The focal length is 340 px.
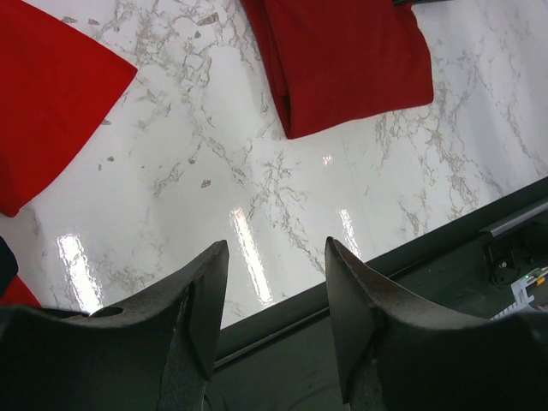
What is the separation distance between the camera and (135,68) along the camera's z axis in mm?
307

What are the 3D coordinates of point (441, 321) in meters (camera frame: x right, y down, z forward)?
(0.030, 0.021, 0.062)

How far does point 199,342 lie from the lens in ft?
0.312

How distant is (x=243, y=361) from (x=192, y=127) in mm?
235

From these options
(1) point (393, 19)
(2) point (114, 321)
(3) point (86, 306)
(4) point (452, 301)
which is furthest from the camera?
(4) point (452, 301)

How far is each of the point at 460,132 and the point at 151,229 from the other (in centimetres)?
42.7

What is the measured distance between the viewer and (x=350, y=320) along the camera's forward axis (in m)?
0.099

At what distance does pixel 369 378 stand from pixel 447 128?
46.2 cm

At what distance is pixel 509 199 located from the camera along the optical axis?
0.509m

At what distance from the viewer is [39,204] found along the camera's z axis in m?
0.272

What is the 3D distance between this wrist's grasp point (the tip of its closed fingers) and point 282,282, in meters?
0.212

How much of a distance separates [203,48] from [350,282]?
31.3 cm

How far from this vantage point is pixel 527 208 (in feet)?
1.724

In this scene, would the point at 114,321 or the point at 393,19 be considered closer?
the point at 114,321

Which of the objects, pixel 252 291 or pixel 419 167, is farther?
pixel 419 167

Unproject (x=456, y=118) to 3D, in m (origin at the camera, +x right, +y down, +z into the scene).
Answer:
(0.252, -0.125, 0.470)

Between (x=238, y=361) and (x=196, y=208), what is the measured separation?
0.511 feet

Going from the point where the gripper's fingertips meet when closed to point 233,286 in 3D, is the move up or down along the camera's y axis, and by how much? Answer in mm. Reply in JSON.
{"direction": "down", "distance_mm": 60}

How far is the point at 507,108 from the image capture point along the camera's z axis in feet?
1.692

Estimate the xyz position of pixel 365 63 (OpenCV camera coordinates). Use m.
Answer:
(0.097, -0.160, 0.374)

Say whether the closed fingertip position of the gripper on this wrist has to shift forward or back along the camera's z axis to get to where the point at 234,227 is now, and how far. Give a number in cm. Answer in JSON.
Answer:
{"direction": "forward", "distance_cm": 18.6}

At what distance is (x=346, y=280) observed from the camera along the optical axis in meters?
0.104

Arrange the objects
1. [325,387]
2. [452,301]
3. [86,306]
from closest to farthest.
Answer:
[86,306], [325,387], [452,301]

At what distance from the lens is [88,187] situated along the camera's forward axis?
28.7cm

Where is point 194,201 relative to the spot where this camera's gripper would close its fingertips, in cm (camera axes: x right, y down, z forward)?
(-7.9, -2.4, 17.3)

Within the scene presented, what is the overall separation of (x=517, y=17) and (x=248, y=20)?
0.472m

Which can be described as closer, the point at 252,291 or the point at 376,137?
the point at 252,291
